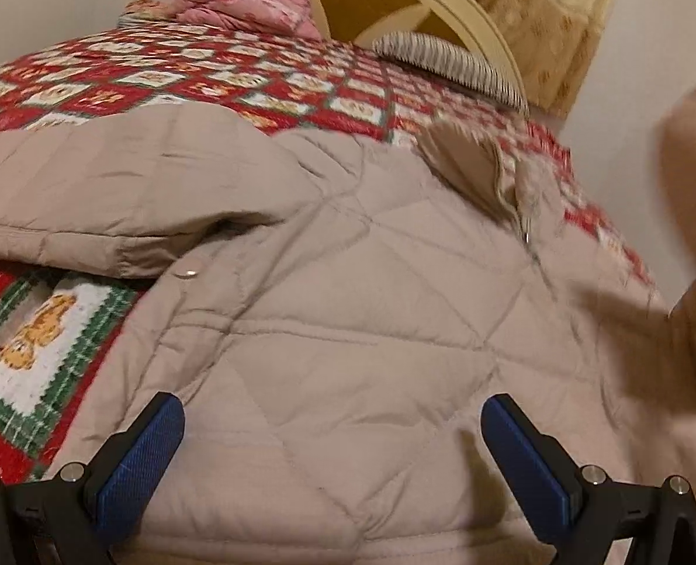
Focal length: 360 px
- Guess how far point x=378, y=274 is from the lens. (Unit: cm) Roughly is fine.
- That's 17 cm.
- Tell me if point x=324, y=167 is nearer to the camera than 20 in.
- yes
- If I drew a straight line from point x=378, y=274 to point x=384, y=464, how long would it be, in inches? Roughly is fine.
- Roughly 4 in in a straight line.
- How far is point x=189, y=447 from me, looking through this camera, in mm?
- It's 93 mm away.
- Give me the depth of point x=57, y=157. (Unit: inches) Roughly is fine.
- I'd say 6 in.
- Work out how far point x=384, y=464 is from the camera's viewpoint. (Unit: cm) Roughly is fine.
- That's 11 cm.
